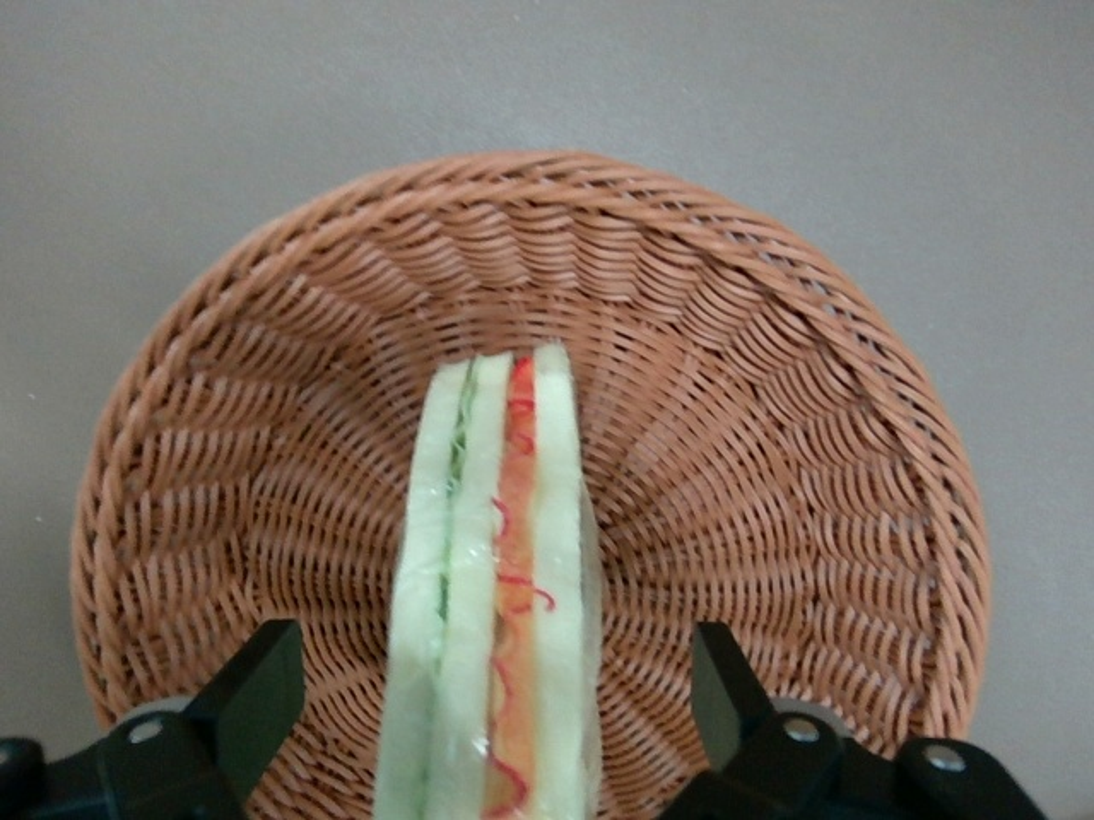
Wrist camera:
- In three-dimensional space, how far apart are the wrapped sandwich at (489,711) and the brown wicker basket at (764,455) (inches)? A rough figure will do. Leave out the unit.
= 5
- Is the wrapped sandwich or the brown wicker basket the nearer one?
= wrapped sandwich
